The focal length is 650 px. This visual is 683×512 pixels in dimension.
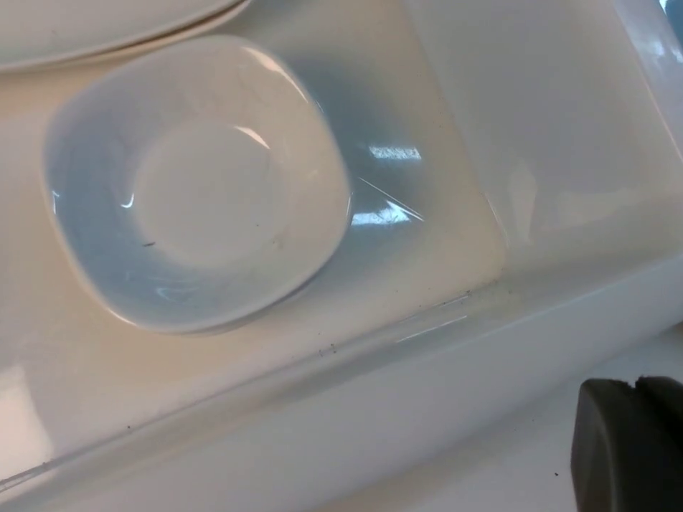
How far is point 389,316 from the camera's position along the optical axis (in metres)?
0.33

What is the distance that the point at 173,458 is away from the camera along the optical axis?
7.30 inches

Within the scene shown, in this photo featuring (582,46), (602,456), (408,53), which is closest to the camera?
(602,456)

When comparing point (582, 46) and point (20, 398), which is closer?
point (582, 46)

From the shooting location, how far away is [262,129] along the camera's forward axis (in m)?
0.32

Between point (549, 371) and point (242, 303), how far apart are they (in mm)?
140

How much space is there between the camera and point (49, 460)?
0.32m

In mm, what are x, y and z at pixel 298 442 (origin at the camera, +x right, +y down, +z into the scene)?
(-12, 54, 187)

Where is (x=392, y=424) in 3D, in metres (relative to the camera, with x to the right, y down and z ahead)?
(0.015, 0.050, 0.190)

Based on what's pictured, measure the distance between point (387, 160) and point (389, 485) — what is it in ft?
0.55

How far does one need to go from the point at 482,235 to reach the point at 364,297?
0.07 m

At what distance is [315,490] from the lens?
0.610 feet

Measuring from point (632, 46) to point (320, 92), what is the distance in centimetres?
17.5

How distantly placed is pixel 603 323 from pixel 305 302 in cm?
16.6

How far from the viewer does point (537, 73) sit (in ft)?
0.86

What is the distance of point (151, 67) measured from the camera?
302 millimetres

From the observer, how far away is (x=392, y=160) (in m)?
0.35

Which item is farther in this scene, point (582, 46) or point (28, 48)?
point (28, 48)

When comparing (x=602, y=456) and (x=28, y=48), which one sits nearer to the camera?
(x=602, y=456)

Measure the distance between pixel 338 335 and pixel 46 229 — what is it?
155 mm

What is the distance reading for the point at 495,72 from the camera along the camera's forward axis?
11.52 inches

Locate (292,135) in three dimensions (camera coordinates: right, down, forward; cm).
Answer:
(-2.3, -5.7, 30.8)

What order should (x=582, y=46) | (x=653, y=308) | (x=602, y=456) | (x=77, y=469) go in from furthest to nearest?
(x=77, y=469) > (x=582, y=46) > (x=653, y=308) > (x=602, y=456)
